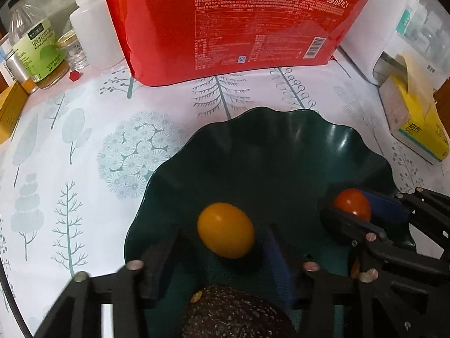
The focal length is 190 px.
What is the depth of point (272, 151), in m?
0.15
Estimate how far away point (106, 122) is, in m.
0.17
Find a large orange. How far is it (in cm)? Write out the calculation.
Location: (226, 231)
Opposite edges: (200, 213), (251, 247)
Apparent size = √((251 − 200)² + (247 − 213)²) = 61 px
True size ≈ 3.6 cm
Distance from the camera = focal length × true size / apparent size = 190 × 3.6 / 61 = 11.2 cm
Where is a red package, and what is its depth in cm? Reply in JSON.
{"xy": [194, 21], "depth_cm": 11.7}
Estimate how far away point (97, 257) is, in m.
0.12
